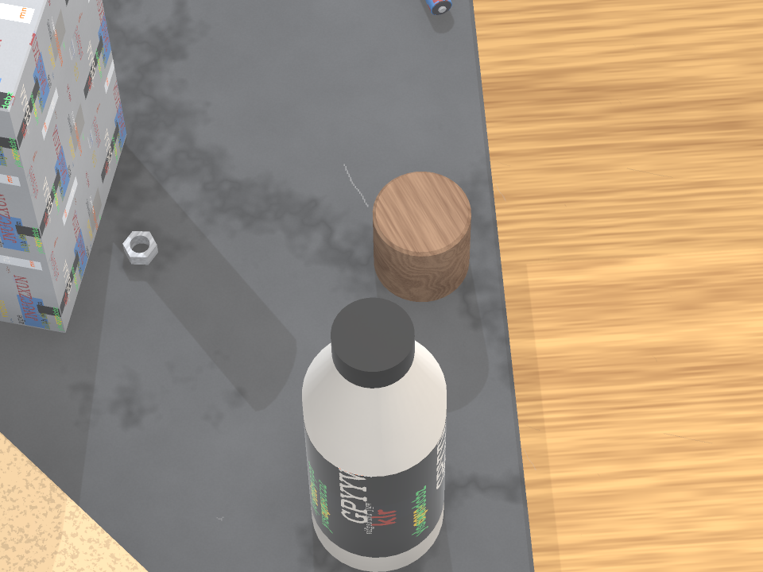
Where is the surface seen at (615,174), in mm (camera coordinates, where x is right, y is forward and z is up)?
(189, 2061, 90)

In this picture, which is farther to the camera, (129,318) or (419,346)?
(129,318)

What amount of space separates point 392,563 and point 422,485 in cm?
6.4

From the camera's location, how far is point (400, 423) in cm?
92.8

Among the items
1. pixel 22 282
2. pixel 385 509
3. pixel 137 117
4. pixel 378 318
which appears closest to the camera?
pixel 378 318

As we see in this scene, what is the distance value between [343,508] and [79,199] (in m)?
0.185

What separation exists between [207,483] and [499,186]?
1034 mm

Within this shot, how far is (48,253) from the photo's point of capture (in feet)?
3.376

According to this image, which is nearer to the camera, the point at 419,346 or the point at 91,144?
the point at 419,346

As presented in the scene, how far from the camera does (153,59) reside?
1151 millimetres

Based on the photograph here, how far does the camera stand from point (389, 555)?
40.01 inches

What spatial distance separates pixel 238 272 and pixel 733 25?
3.653 feet

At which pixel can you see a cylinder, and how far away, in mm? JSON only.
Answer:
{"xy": [421, 236], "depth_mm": 1057}

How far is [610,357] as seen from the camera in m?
1.981

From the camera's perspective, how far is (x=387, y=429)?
928 mm

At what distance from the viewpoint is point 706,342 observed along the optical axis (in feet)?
6.517

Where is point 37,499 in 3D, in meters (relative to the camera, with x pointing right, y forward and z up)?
(-0.137, 1.013, -0.085)

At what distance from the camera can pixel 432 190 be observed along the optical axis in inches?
42.02
